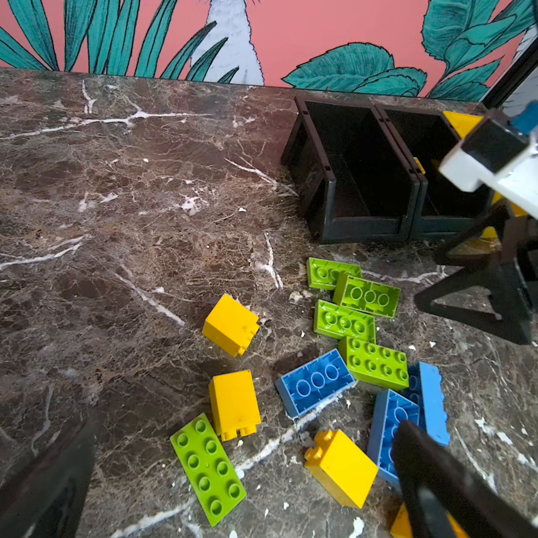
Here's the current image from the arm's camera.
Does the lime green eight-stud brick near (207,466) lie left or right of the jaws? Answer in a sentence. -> Measured against the claw, the lime green eight-stud brick near (207,466) lies left.
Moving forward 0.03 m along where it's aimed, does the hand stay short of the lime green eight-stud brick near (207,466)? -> Yes.
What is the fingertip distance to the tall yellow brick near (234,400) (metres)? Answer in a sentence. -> The straight-line distance between the gripper tips and the tall yellow brick near (234,400) is 0.154 m.
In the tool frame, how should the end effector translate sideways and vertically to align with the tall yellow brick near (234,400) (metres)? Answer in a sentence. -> The alignment correction needed for the tall yellow brick near (234,400) in the gripper frame is 0.002 m left and 0.110 m down.
